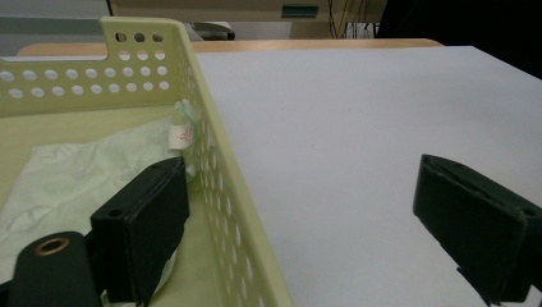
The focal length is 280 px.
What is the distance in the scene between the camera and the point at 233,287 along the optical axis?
0.134 m

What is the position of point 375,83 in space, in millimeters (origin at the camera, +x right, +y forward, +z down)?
(147, 393, -99)

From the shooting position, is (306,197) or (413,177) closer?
(306,197)

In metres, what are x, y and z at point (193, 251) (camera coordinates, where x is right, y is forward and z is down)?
(-0.049, 0.176, 0.062)

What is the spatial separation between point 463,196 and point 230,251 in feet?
0.317

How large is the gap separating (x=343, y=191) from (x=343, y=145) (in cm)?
6.2

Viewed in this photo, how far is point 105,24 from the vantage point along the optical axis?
0.757 ft

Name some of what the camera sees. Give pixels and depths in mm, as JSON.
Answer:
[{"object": "small white tag", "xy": [180, 136], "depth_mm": 195}]

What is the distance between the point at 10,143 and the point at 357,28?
5.866 feet

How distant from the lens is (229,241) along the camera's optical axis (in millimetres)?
131

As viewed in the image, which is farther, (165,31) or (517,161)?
(517,161)

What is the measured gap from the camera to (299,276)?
17.4 cm

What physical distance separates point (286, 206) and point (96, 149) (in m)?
0.143

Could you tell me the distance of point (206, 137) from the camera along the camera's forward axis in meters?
0.157

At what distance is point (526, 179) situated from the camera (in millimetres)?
273

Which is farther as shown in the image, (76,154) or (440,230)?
(76,154)

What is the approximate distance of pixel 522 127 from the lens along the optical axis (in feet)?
1.154

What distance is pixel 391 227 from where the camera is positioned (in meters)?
0.211
